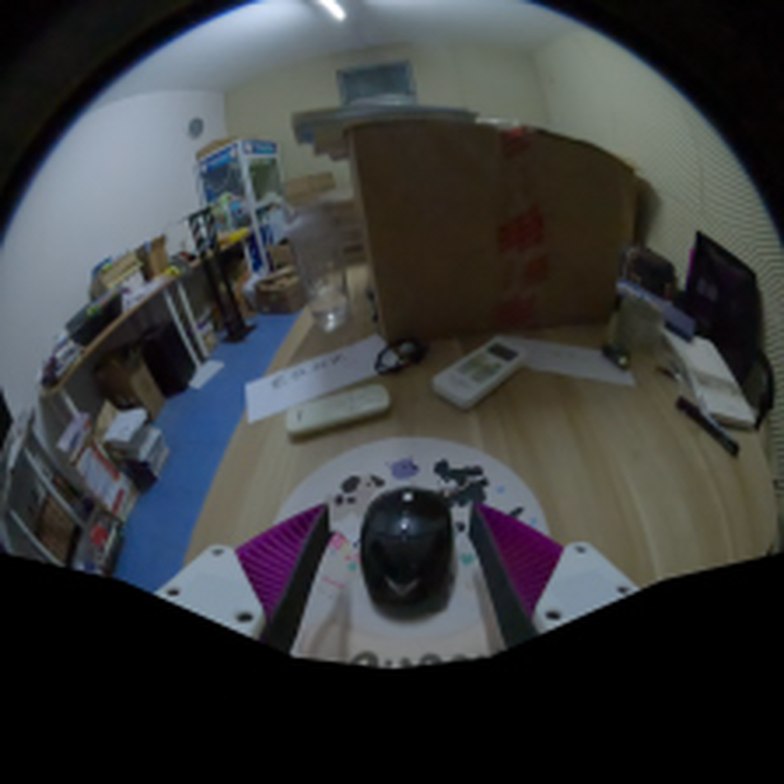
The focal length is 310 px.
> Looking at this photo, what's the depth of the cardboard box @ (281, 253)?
2634 mm
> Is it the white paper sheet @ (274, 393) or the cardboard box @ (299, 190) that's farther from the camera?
The cardboard box
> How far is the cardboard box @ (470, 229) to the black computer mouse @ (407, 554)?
360 mm
